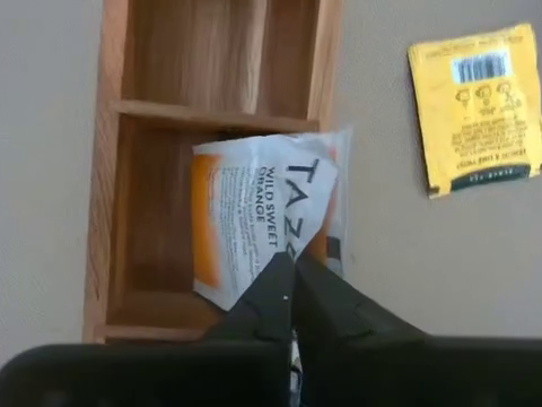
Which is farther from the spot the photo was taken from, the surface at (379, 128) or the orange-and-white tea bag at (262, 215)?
surface at (379, 128)

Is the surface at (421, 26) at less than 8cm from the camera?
no

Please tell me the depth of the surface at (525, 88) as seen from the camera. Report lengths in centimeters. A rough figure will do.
19

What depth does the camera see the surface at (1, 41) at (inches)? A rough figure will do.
6

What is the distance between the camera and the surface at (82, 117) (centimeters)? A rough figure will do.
16

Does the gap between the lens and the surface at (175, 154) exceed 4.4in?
yes

